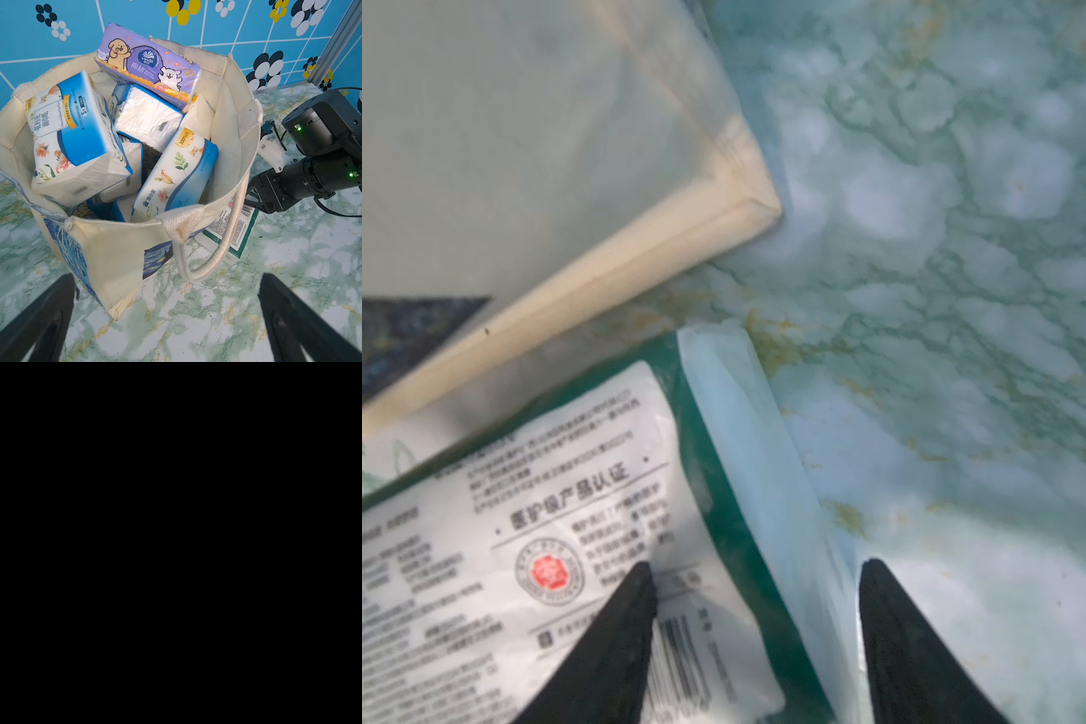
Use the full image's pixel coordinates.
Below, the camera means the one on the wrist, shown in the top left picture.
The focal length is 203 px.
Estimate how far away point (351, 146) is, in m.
0.239
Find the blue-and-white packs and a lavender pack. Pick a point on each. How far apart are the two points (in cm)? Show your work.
Blue-and-white packs: pixel (174, 176), depth ≈ 25.4 cm
Lavender pack: pixel (146, 63), depth ≈ 26.8 cm
Offset across the image ≈ 14.4 cm
Depth offset = 26.8 - 25.4 = 1.4 cm
Distance = √(offset across the image² + depth offset²) = √(14.4² + 1.4²) = 14.5 cm
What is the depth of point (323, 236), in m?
0.444
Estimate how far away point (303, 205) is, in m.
0.485
